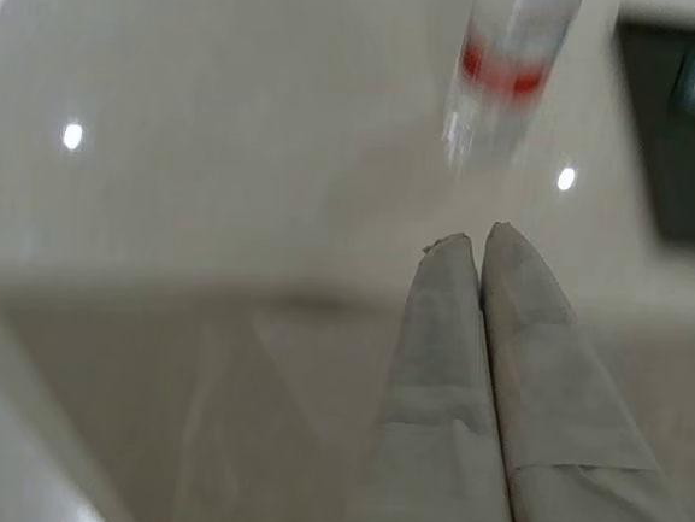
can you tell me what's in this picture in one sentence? a blurry view of two pale, tape-wrapped gripper fingers pointing toward a clear bottle with a red band on a shiny light surface, with a dark object at the right edge.
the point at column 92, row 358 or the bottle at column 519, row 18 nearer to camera The bottle at column 519, row 18
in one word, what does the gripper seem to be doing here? reaching
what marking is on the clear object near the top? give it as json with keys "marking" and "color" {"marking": "band", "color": "red"}
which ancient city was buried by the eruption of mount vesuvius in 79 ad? pompeii was buried by that eruption.
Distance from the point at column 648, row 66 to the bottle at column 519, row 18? 21.1 centimetres
